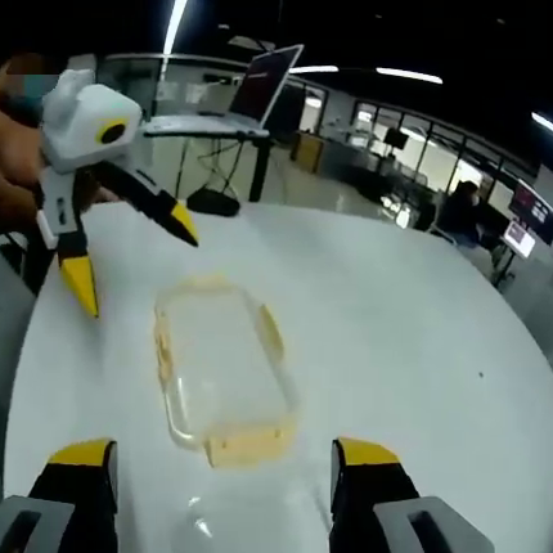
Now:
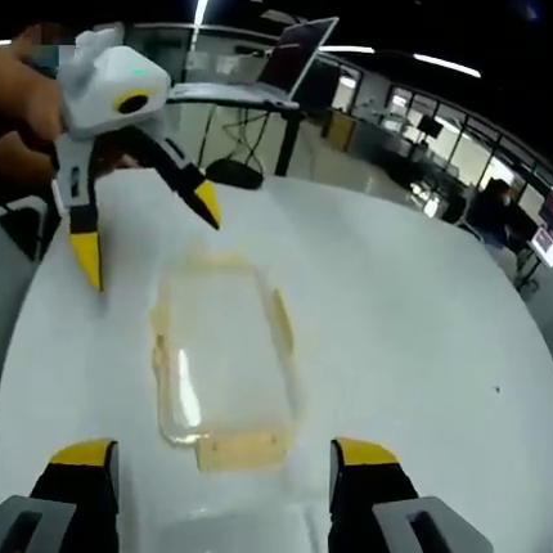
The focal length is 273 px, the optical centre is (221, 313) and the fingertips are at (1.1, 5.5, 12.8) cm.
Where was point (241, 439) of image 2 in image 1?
[248, 436]
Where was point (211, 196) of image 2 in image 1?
[187, 217]
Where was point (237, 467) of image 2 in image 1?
[246, 462]
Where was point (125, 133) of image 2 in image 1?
[100, 166]
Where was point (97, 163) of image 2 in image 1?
[78, 195]
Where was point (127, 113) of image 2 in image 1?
[107, 144]
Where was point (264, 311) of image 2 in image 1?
[253, 324]
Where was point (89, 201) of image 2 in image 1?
[77, 228]
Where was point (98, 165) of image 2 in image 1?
[79, 197]
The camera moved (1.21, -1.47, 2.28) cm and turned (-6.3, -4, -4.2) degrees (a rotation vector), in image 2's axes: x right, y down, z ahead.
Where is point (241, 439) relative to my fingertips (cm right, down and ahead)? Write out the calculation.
Same point in image 1: (248, 436)
Lens distortion: small
Corrected for the turn = (248, 436) rotated by (6.3, 4, 4.2) degrees = (258, 405)
Shift in y = 405 - 439 = -34 px
Pixels from centre = 405 - 313 = 92 px
Depth = (focal length · move down - pixels from centre · move ahead) / shift = (273 · (-1.47) - 92 · 2.28) / (-34) = (-401.31 - 209.76) / (-34) = -611.07 / (-34) = 18.0 cm
Right of the camera ≈ 1.4 cm
Down from the camera ≈ 9.0 cm
From the fingertips = (right, down, depth) - fingertips = (1.4, 9.0, 18.0) - (1.1, 5.5, 12.8) = (0.3, 3.5, 5.2) cm
Is that point where the fingertips would close? no
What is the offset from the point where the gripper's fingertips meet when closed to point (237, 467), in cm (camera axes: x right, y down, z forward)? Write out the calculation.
Same point in image 1: (246, 462)
Lens distortion: significant, but it mostly cancels in the depth
Corrected for the turn = (246, 462) rotated by (6.3, 4, 4.2) degrees = (254, 428)
Shift in y = 428 - 467 = -39 px
Pixels from centre = 428 - 313 = 115 px
Depth = (focal length · move down - pixels from centre · move ahead) / shift = (273 · (-1.47) - 115 · 2.28) / (-39) = (-401.31 - 262.2) / (-39) = -663.51 / (-39) = 17.0 cm
Right of the camera ≈ 1.1 cm
Down from the camera ≈ 10.8 cm
From the fingertips = (right, down, depth) - fingertips = (1.1, 10.8, 17.0) - (1.1, 5.5, 12.8) = (0.0, 5.3, 4.2) cm
Is that point where the fingertips would close? no
